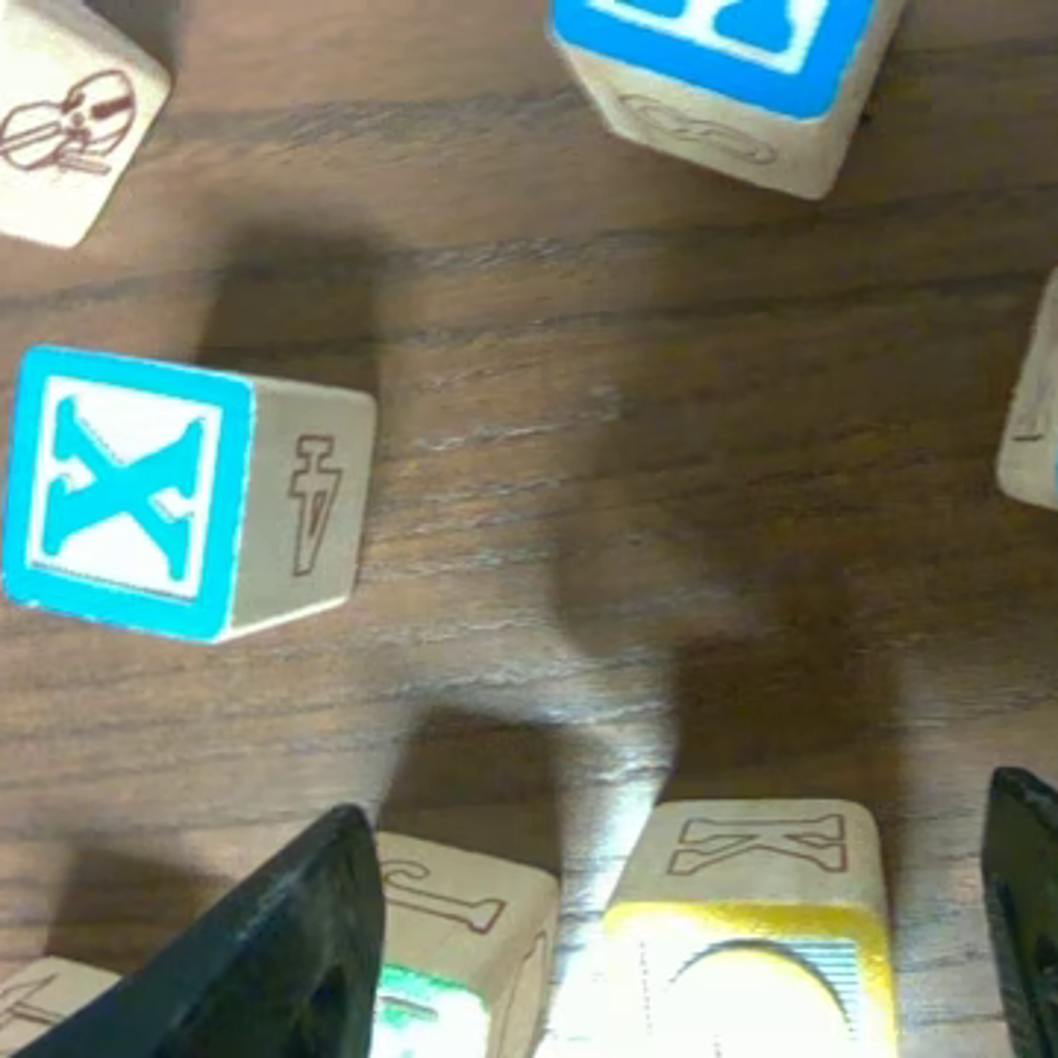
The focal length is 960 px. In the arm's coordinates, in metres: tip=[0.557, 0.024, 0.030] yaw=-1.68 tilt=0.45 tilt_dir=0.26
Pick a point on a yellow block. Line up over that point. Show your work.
Yellow block: pixel (733, 941)
Going straight down, the gripper lands at: (685, 801)
Offset right in the picture ≈ 0.008 m
Offset up in the picture ≈ -0.009 m
Picture right, in the arm's axes = (cos(yaw), sin(yaw)) = (cos(-1.68), sin(-1.68)) = (-0.109, -0.994)
Picture up, in the arm's axes = (-sin(yaw), cos(yaw)) = (0.994, -0.109)
Move = offset right · picture right + offset up · picture up = 0.008 · (-0.109, -0.994) + (-0.009) · (0.994, -0.109) = (-0.010, -0.007) m
Target = tip + move = (0.557, 0.024) + (-0.010, -0.007) = (0.547, 0.017) m
Distance to move = √((-0.010)² + (-0.007)²) = 0.012 m
Lined up already (within 0.02 m)? 0.012 < 0.02, so yes
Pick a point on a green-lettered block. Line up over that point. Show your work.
Green-lettered block: pixel (442, 956)
Going straight down, the gripper lands at: (685, 801)
Offset right in the picture ≈ -0.026 m
Offset up in the picture ≈ -0.015 m
Picture right, in the arm's axes = (cos(yaw), sin(yaw)) = (cos(-1.68), sin(-1.68)) = (-0.109, -0.994)
Picture up, in the arm's axes = (-sin(yaw), cos(yaw)) = (0.994, -0.109)
Move = offset right · picture right + offset up · picture up = -0.026 · (-0.109, -0.994) + (-0.015) · (0.994, -0.109) = (-0.012, 0.027) m
Target = tip + move = (0.557, 0.024) + (-0.012, 0.027) = (0.545, 0.051) m
Distance to move = √((-0.012)² + 0.027²) = 0.030 m
Lined up already (within 0.02 m)? 0.030 ≥ 0.02, so no
